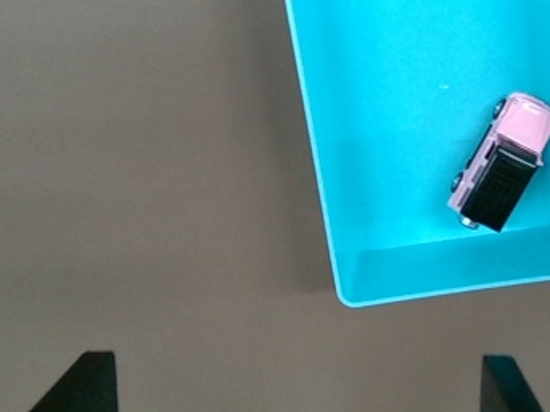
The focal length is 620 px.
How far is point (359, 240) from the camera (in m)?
0.623
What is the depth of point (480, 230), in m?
0.619
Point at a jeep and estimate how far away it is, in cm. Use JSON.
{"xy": [504, 163], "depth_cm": 55.4}
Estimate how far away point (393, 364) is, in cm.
64.5
